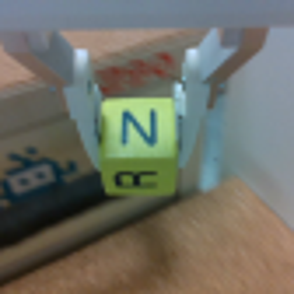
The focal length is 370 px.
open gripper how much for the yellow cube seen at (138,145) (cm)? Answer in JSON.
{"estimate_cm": 4}
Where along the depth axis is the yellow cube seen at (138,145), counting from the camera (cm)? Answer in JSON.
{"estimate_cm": 18}
